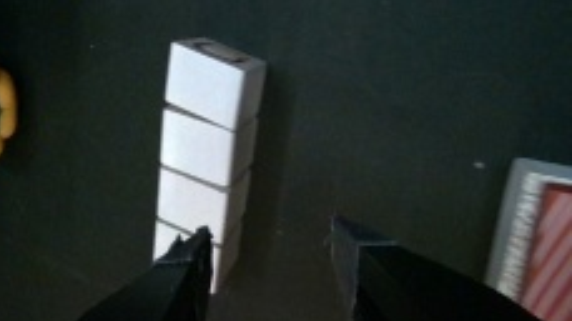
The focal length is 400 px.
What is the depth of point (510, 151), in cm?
17.1
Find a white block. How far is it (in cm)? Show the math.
Position in the image: (217, 84)
Edges: (169, 64), (260, 101)
Apparent size = √((260 - 169)² + (101 - 64)²) = 98 px
Real size ≈ 4.6 cm
Distance from the camera = focal length · real size / apparent size = 400 · 4.6 / 98 = 18.8 cm
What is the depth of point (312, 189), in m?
0.206
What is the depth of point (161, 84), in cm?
22.2
